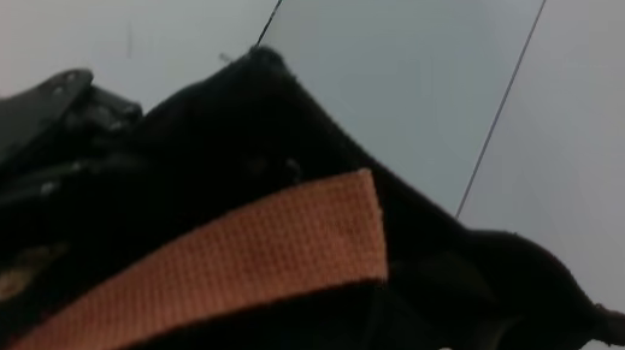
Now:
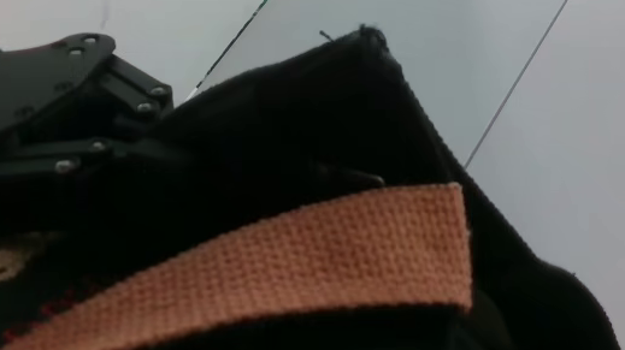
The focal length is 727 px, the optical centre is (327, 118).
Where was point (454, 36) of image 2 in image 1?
[465, 2]
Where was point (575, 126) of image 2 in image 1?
[597, 70]
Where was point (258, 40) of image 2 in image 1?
[278, 41]
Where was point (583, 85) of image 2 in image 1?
[599, 27]
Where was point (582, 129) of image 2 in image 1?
[605, 71]
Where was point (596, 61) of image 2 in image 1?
[609, 1]
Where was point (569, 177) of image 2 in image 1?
[598, 121]
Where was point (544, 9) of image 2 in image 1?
out of view
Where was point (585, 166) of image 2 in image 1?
[613, 107]
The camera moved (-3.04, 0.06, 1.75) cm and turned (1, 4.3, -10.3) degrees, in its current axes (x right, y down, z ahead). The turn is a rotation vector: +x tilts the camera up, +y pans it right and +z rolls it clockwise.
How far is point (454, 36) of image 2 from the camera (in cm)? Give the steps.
In image 1: (465, 2)
Lens distortion: small
Without the rotation = (465, 2) rotated by (-1, -4.3, 10.3) degrees = (426, 38)
Disparity in x = 426 - 454 = -28 px
Pixels from centre = 426 - 327 = 99 px
Depth = (focal length * move right - pixels from centre * move ahead) / disparity = (727 * (-3.04) - 99 * 1.75) / (-28) = (-2210.08 - 173.25) / (-28) = -2383.33 / (-28) = 85.1 cm
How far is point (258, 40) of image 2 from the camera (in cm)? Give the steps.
In image 1: (278, 41)
Lens distortion: small
Without the rotation = (278, 41) rotated by (-1, -4.3, 10.3) degrees = (237, 41)
Disparity in x = 237 - 258 = -21 px
Pixels from centre = 237 - 327 = -90 px
Depth = (focal length * move right - pixels from centre * move ahead) / disparity = (727 * (-3.04) - (-90) * 1.75) / (-21) = (-2210.08 - (-157.5)) / (-21) = -2052.58 / (-21) = 97.7 cm
